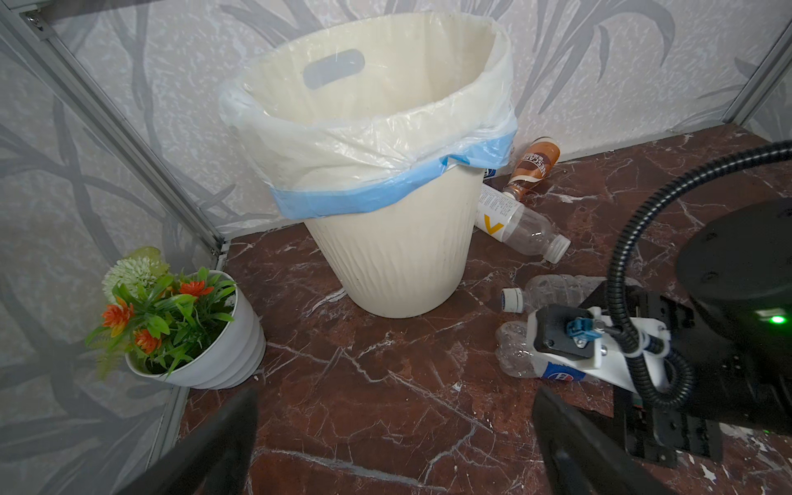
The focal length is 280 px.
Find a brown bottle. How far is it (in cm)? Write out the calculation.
Location: (533, 167)
Endpoints: (519, 160), (544, 178)
Size in pixels = √((544 − 519)² + (178 − 160)²) = 31 px
True size ≈ 5.7 cm
Distance = focal length × true size ÷ size in pixels = 280 × 5.7 ÷ 31 = 51.5 cm
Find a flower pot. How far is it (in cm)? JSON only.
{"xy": [223, 342], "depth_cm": 31.8}
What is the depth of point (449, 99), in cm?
18.9
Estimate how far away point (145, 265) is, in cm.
29.7
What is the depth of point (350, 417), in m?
0.350
